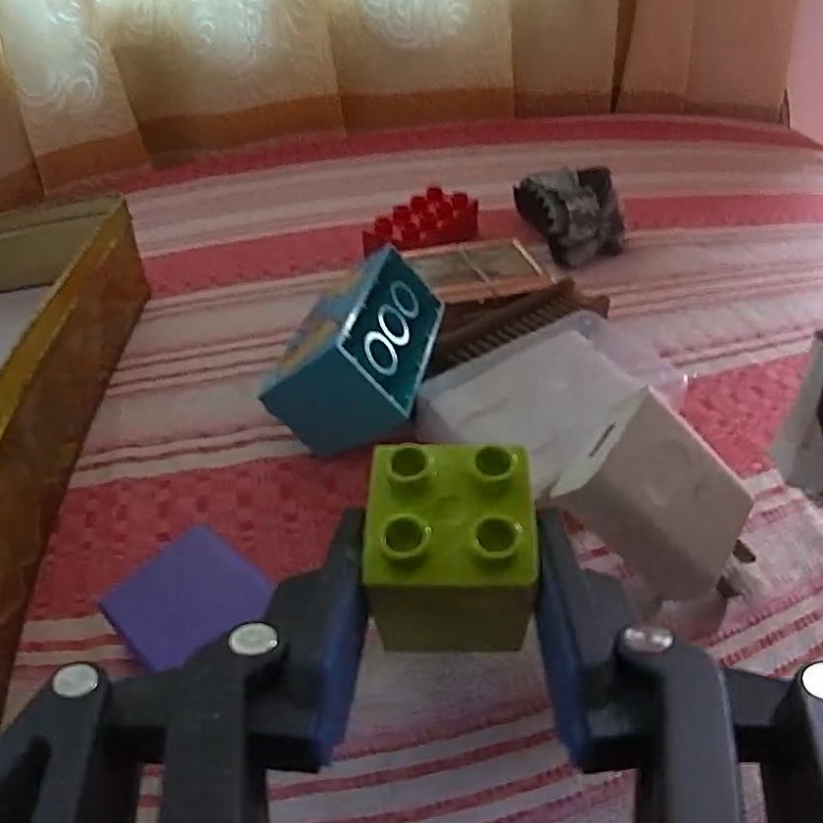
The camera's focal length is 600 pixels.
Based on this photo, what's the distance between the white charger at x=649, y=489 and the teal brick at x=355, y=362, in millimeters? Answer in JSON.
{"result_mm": 85}
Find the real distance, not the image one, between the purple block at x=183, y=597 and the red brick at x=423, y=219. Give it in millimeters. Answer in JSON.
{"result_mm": 212}
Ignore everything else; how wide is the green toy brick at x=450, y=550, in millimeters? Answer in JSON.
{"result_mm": 31}
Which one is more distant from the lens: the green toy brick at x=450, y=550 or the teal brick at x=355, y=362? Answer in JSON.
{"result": "teal brick"}
